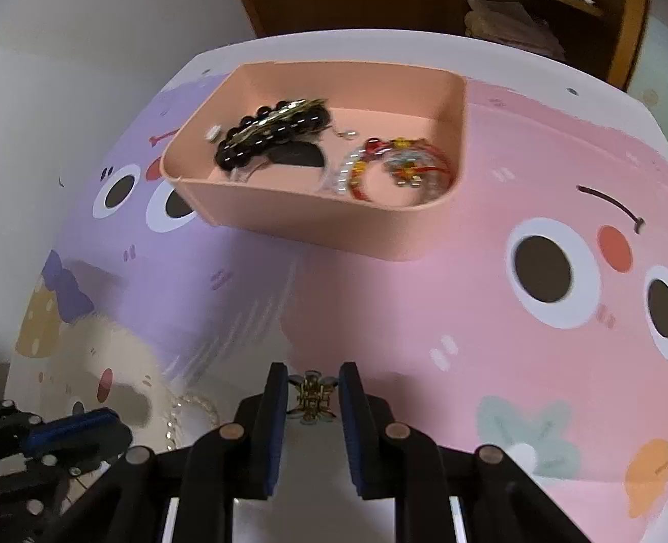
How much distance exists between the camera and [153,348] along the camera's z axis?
16.4 cm

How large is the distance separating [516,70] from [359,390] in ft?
1.103

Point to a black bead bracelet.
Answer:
[271, 131]

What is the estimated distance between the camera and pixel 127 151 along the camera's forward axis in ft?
0.901

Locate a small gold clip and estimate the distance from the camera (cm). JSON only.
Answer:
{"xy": [311, 400], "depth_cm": 12.3}

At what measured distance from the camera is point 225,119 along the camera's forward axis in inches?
8.36

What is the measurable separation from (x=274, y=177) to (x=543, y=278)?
0.584 ft

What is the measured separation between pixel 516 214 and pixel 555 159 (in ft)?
0.249

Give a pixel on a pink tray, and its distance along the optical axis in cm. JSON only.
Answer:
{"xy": [311, 215], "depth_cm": 14.6}

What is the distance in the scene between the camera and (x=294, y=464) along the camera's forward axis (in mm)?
125

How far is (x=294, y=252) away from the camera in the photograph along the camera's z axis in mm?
176

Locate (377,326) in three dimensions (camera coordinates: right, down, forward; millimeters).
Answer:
(21, 27, 149)

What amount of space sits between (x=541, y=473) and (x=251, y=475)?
137 millimetres

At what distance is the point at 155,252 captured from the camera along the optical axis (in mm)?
196

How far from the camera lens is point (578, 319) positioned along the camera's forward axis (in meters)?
0.130

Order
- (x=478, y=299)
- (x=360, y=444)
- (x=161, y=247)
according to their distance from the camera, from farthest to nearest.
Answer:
(x=161, y=247) → (x=478, y=299) → (x=360, y=444)

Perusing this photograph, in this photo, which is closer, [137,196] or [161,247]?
[161,247]

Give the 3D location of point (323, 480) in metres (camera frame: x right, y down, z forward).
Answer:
(-0.003, 0.096, 0.120)

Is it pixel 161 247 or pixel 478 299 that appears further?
pixel 161 247

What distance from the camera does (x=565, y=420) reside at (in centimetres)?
11.0
